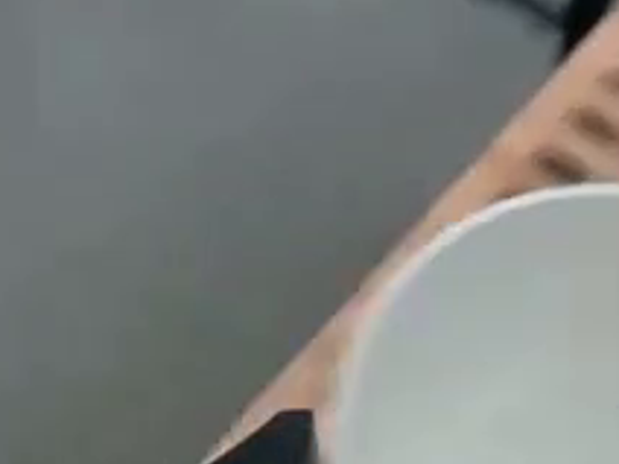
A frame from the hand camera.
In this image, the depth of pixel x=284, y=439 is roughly 0.10 m.
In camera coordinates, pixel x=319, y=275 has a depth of 1.36 m.
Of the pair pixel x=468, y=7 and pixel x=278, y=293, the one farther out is pixel x=468, y=7.
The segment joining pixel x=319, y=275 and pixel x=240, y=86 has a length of 0.37 m.
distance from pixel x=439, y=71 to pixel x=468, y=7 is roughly 0.15 m
